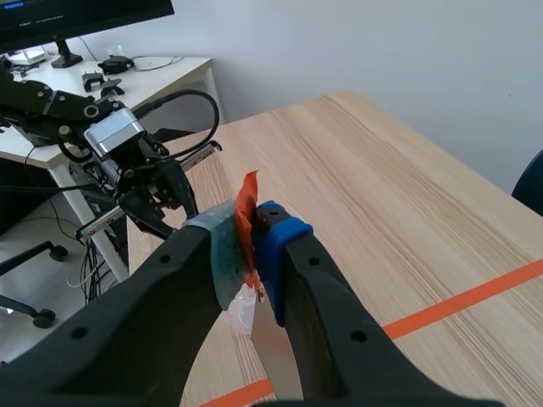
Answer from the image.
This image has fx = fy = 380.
From the lens, pixel column 228, row 14 is about 4 ft away.
The camera sees pixel column 196, row 103 at a depth of 5 ft.
Between pixel column 260, row 41 and pixel column 98, row 274, the one that comes first in depth is pixel column 260, row 41.
The camera sees pixel column 293, row 97 at a depth of 4 ft.
Depth-wise, pixel column 334, row 12 exceeds pixel column 284, row 168 by 1 ft.
The distance separating pixel column 293, row 97 and pixel column 228, row 14 is roughly 1 ft.
From pixel column 196, row 103 to pixel column 284, row 168 it is 3 ft.
